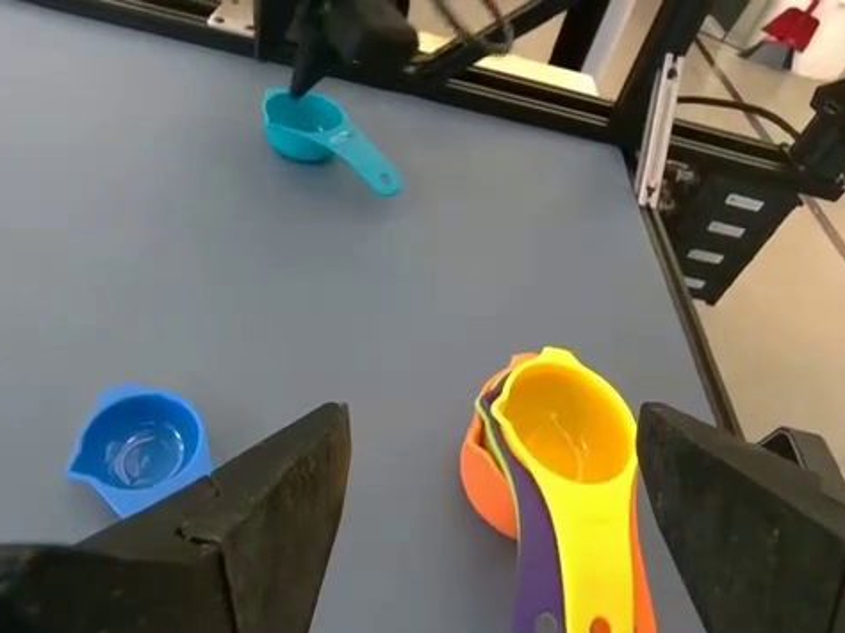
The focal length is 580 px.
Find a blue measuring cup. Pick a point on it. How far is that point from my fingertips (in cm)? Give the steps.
Where the fingertips would meet: pixel (497, 427), depth ≈ 11.0 cm
Blue measuring cup: pixel (314, 134), depth ≈ 45.0 cm
Forward = object depth - fingertip depth = 45.0 - 11.0 = 34.0 cm
Right of the fingertips ≈ -11.1 cm
Down from the fingertips ≈ -16.8 cm
Distance = √(forward² + right² + down²) = √(34.0² + (-11.1)² + (-16.8)²) = 39.5 cm
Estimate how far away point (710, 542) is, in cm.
8.2
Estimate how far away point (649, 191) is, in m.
0.571
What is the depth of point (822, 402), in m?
1.703
